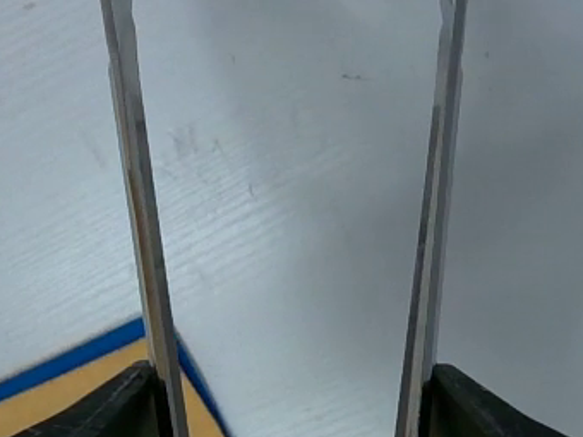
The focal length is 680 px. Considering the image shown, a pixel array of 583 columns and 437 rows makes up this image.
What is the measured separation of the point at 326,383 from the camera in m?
0.253

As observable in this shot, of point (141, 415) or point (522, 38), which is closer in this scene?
point (141, 415)

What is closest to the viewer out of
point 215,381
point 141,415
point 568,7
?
point 141,415

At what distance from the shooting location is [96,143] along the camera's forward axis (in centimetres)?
25.3

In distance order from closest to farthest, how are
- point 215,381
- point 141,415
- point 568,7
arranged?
point 141,415 → point 568,7 → point 215,381

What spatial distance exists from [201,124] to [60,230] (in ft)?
0.223

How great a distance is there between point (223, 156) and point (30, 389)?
0.399 ft

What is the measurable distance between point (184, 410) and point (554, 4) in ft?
0.646

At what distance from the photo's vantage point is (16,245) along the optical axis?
260mm

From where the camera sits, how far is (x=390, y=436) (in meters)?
0.253

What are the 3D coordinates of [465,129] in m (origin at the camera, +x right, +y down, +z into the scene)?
(0.061, -0.031, 0.241)

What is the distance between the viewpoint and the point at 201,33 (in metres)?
0.246

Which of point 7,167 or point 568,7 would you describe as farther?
point 7,167

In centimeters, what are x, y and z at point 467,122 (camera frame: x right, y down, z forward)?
(6.2, -3.3, 24.1)

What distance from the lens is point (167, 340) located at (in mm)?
256

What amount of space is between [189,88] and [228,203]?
0.043 meters

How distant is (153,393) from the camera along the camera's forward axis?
13.7 centimetres

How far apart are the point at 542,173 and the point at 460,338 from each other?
6.6cm

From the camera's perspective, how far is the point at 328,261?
0.249m

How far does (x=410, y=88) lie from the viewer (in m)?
0.241

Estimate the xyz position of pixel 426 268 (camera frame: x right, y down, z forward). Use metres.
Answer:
(0.049, 0.018, 0.246)

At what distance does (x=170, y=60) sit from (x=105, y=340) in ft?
0.355
